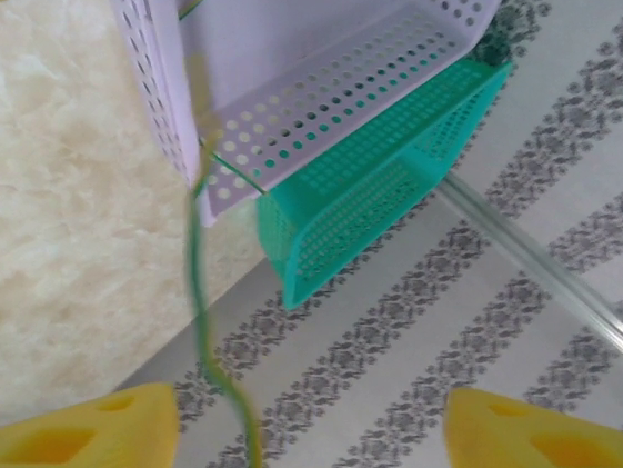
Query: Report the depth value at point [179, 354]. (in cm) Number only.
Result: 72.8
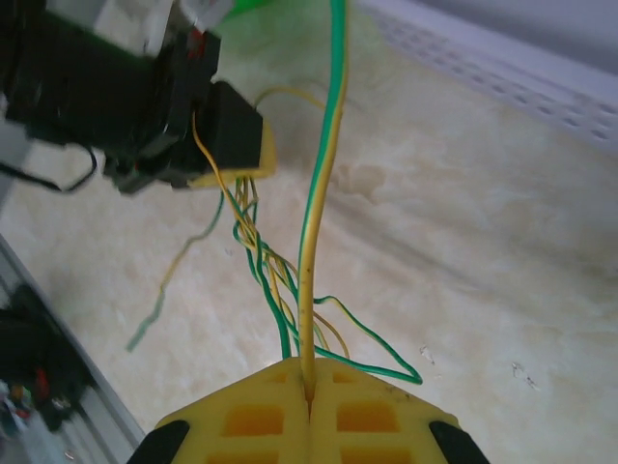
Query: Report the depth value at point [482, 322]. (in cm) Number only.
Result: 22.2
